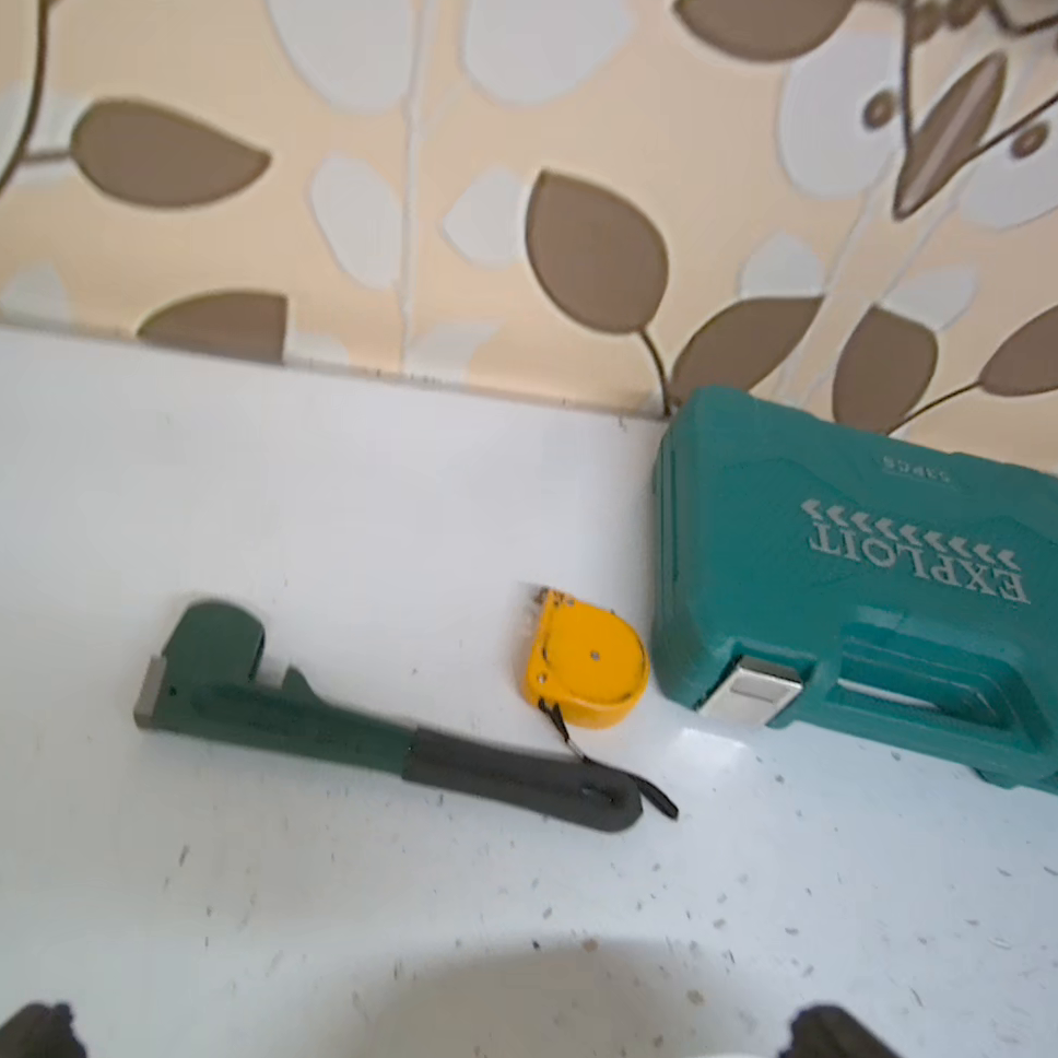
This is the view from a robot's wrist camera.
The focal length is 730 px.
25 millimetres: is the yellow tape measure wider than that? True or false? true
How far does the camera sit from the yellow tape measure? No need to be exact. about 350 millimetres
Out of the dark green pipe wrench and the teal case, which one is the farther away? the teal case
